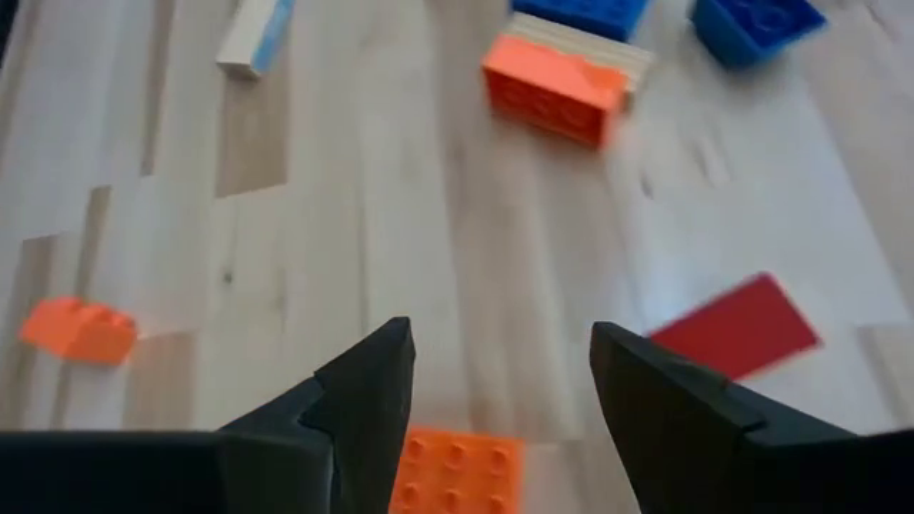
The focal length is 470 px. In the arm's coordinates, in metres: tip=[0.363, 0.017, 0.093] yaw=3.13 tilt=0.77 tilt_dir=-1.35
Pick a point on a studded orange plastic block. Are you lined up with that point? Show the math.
Studded orange plastic block: at (461, 469)
Where the gripper would land if lowered straight down: (537, 388)
Error right in the image ≈ -0.029 m
Error up in the image ≈ -0.031 m
Image right, in the arm's axes = (cos(yaw), sin(yaw)) = (cos(3.13), sin(3.13)) = (-1.000, 0.012)
Image up, in the arm's axes = (-sin(yaw), cos(yaw)) = (-0.012, -1.000)
Move = error right × image right + error up × image up = -0.029 × (-1.000, 0.012) + (-0.031) × (-0.012, -1.000) = (0.029, 0.031) m
New position = tip + move = (0.363, 0.017) + (0.029, 0.031) = (0.392, 0.048) m
Length of the move = √(0.029² + 0.031²) = 0.042 m
Lined up (within 0.02 m)? 0.042 ≥ 0.02, so no
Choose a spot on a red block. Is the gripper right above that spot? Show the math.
Red block: at (747, 330)
Where the gripper would land if lowered straight down: (537, 388)
Error right in the image ≈ 0.079 m
Error up in the image ≈ 0.017 m
Image right, in the arm's axes = (cos(yaw), sin(yaw)) = (cos(3.13), sin(3.13)) = (-1.000, 0.012)
Image up, in the arm's axes = (-sin(yaw), cos(yaw)) = (-0.012, -1.000)
Move = error right × image right + error up × image up = 0.079 × (-1.000, 0.012) + 0.017 × (-0.012, -1.000) = (-0.079, -0.016) m
New position = tip + move = (0.363, 0.017) + (-0.079, -0.016) = (0.284, 0.001) m
Length of the move = √((-0.079)² + (-0.016)²) = 0.081 m
Lined up (within 0.02 m)? 0.081 ≥ 0.02, so no
